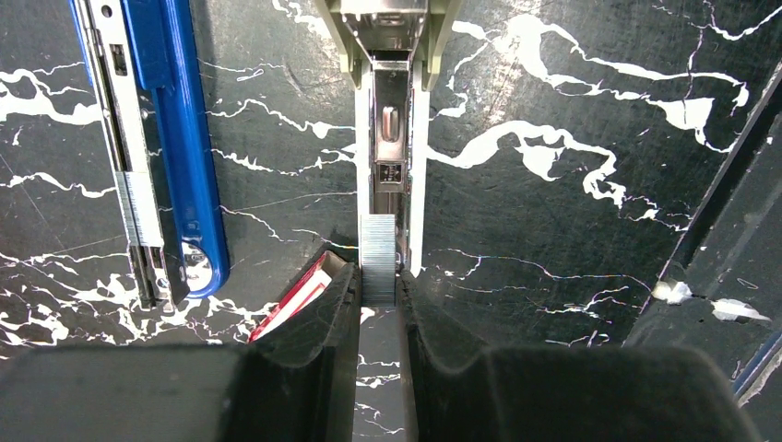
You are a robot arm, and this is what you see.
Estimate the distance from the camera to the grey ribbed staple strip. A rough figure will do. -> 14 cm
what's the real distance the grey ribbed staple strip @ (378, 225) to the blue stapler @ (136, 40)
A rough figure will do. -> 11 cm
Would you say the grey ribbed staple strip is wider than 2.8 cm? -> no
